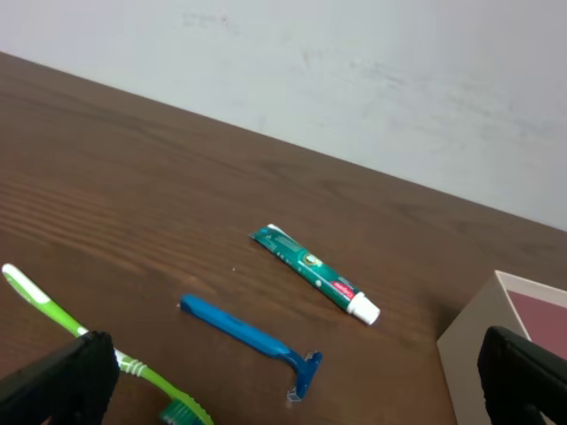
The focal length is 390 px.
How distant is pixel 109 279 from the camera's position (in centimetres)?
30.3

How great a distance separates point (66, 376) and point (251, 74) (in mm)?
544

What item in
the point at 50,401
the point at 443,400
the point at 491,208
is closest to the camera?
the point at 50,401

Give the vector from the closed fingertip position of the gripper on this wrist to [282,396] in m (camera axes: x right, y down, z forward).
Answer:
(-0.001, 0.093, 0.168)

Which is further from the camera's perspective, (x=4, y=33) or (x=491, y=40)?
(x=4, y=33)

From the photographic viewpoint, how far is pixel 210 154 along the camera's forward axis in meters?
0.515

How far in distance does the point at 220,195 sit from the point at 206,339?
196mm

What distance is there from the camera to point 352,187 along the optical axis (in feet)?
1.821

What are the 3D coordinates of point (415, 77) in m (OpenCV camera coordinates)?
(0.188, -0.192, 0.541)

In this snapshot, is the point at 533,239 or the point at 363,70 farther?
the point at 533,239

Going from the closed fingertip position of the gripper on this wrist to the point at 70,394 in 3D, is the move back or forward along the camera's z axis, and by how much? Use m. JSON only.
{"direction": "back", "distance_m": 0.017}

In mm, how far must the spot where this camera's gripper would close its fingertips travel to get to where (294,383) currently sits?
199

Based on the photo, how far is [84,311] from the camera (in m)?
0.275

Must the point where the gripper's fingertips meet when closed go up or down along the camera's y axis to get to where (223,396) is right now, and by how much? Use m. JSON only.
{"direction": "down", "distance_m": 0.087}

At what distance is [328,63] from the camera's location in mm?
545

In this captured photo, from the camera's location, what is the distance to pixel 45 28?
0.564 meters

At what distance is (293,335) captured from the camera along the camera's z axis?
0.309 metres

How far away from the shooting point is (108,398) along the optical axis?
0.093 m

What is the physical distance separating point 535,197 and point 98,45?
72.6 cm

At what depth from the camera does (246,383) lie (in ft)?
0.864

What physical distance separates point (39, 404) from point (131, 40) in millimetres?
594

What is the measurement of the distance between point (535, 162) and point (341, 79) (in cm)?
33.1

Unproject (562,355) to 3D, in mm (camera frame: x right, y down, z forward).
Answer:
(251, 129, 336)

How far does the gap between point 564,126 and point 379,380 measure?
498 millimetres

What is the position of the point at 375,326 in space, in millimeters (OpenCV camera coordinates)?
(82, 102, 342)

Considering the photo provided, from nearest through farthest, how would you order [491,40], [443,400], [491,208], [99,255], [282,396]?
[282,396] < [443,400] < [99,255] < [491,40] < [491,208]

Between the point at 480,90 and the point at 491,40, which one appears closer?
the point at 491,40
